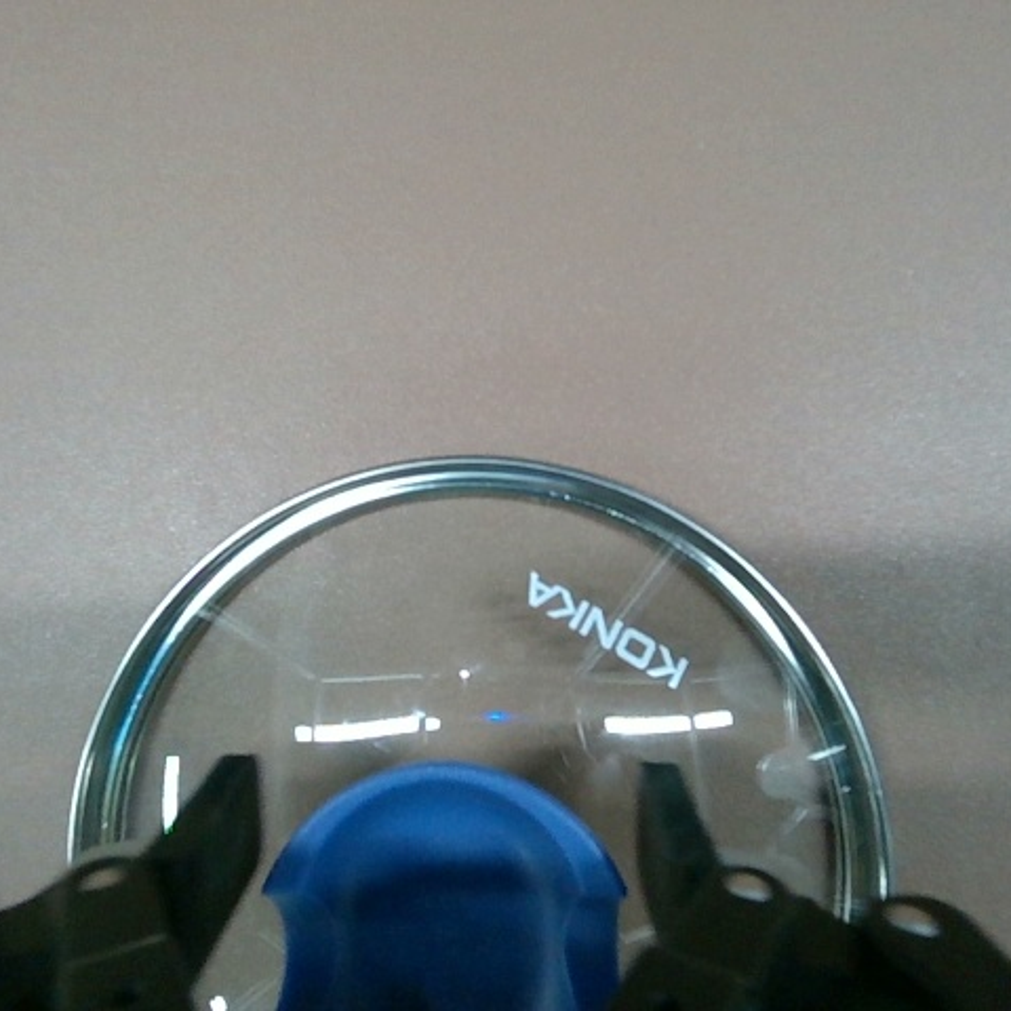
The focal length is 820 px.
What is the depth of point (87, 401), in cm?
19.2
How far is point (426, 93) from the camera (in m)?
0.193
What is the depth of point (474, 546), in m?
0.184
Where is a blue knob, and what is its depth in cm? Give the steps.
Location: (441, 885)
Edges: (266, 887), (620, 887)
Size in pixels = 620 - 266 = 354 px
Physical size ≈ 5.4 cm
Depth = focal length · physical size / size in pixels = 820 · 5.4 / 354 = 12.5 cm
